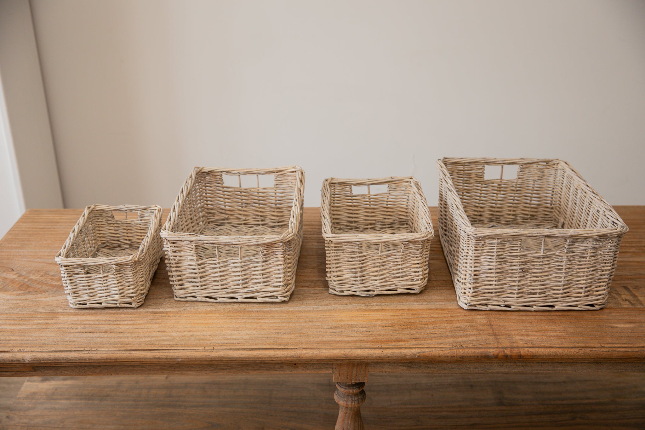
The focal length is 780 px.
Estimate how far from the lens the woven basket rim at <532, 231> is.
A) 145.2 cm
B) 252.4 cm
A
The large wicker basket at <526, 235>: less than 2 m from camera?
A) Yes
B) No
A
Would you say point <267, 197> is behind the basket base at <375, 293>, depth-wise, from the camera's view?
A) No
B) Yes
B
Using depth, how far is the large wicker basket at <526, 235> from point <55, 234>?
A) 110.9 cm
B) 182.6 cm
A
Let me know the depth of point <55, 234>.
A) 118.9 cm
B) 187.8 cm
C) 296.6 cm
B
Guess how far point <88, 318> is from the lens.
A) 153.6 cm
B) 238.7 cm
A
